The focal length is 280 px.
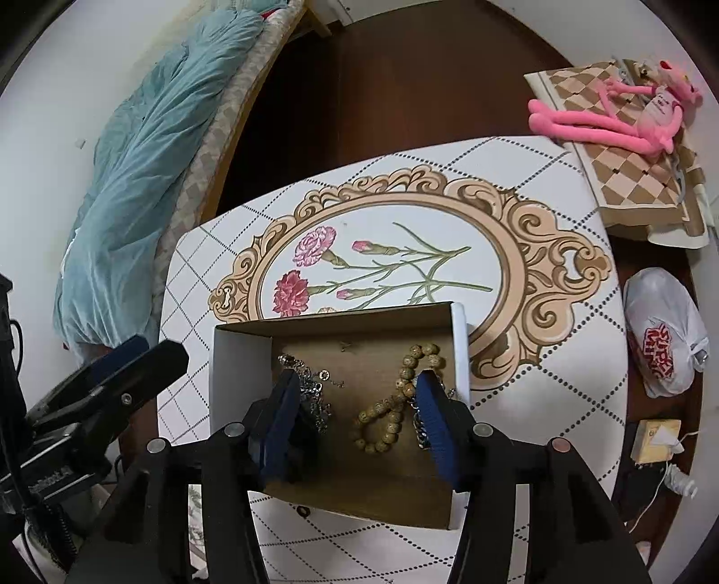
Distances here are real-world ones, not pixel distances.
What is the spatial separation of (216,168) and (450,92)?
0.84m

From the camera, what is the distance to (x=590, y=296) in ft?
0.48

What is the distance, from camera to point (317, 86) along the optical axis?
106.8 cm

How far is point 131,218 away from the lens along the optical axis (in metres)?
0.34

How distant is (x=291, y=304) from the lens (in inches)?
10.05

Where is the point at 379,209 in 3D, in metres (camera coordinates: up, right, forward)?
(0.085, 0.020, 0.236)

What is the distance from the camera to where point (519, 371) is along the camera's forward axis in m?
0.16

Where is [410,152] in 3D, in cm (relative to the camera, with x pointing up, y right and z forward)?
(14.7, 5.1, 23.4)

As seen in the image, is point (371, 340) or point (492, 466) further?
point (371, 340)

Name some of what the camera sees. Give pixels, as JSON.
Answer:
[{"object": "silver chain", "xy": [315, 387]}, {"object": "bead bracelet", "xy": [396, 400]}]

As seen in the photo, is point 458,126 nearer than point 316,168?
Yes

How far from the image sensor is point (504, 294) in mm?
178

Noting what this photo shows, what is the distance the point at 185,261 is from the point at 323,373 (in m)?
0.30

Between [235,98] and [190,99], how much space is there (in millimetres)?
154

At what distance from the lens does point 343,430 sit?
0.21 metres

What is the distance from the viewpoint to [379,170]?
24.4cm

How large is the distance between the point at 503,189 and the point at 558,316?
111 millimetres

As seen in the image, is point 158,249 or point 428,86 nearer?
point 158,249
